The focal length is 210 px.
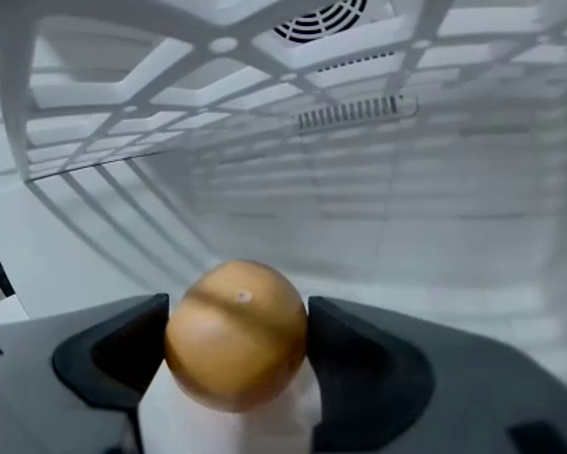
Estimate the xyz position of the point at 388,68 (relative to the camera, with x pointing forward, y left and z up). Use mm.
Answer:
(65, -44, 58)

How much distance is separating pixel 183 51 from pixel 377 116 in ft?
0.504

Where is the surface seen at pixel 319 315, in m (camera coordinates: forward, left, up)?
(0.089, -0.016, -0.038)

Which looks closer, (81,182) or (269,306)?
(269,306)

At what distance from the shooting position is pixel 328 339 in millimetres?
83

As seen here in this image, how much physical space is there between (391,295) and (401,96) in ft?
0.571

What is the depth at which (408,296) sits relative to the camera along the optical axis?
19.7 cm

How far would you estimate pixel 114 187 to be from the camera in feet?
0.466

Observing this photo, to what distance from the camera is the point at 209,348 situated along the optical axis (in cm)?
6.9

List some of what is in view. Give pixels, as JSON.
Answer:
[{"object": "wire shelf", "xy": [337, 44]}]

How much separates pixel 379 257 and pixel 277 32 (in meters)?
0.213

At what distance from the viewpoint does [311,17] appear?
0.114 metres

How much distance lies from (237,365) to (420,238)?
0.172 m

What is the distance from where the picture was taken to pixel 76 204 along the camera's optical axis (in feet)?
0.372

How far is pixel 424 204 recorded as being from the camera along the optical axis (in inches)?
6.31

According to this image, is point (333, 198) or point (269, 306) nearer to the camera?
point (269, 306)

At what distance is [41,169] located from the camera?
0.239ft
